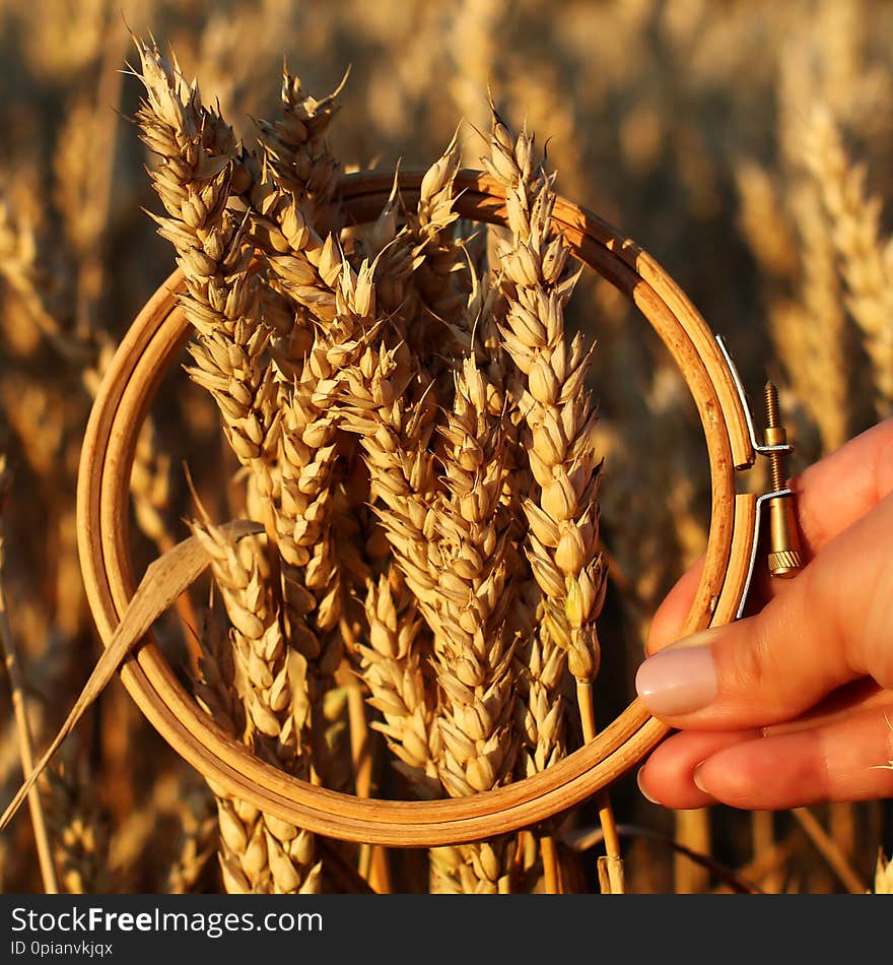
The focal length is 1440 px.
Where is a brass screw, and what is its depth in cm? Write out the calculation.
Position in the image: (780, 504)
Edges: (770, 382), (786, 577)
Size in pixels = √((786 - 770)² + (577 - 382)²) = 196 px
Physical size ≈ 3.2 cm
Depth = focal length × physical size / size in pixels = 1440 × 3.2 / 196 = 23.5 cm
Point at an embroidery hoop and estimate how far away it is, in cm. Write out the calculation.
Position in the image: (503, 800)
Edges: (123, 679), (742, 399)
Size in pixels = √((742 - 123)² + (679 - 399)²) = 679 px
Physical size ≈ 11.0 cm
Depth = focal length × physical size / size in pixels = 1440 × 11.0 / 679 = 23.3 cm
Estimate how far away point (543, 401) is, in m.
0.223
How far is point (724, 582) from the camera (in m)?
0.233
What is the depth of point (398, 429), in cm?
22.5
